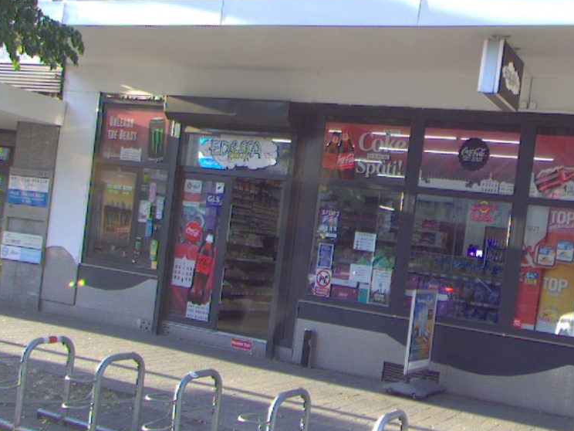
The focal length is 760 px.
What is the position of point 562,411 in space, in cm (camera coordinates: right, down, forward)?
(304, 208, 797)

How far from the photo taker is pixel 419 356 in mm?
8540

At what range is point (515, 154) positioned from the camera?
857 centimetres

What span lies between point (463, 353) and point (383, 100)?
10.4 feet

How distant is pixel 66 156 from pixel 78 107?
725 millimetres

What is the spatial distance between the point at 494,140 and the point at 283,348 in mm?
3738

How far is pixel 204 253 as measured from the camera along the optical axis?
1084cm

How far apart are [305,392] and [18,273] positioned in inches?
248

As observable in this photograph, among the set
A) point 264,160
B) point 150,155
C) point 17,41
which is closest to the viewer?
point 17,41

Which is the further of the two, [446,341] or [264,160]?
[264,160]

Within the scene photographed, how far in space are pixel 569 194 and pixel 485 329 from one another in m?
1.77

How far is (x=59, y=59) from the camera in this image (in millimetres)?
8113

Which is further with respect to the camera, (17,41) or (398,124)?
(398,124)

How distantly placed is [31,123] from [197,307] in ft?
13.4

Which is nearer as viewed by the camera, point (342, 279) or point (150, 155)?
point (342, 279)

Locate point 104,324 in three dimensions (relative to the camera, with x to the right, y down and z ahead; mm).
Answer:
(-2615, 1558, 11608)

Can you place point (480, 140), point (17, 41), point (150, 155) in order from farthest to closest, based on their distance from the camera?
point (150, 155) > point (480, 140) > point (17, 41)

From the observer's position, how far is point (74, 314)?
39.2 feet

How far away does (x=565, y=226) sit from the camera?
827 cm

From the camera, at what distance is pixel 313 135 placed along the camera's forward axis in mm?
10011

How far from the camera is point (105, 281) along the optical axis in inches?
459

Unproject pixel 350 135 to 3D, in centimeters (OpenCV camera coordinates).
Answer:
(83, -97, 974)

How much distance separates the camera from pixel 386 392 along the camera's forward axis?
27.8 feet
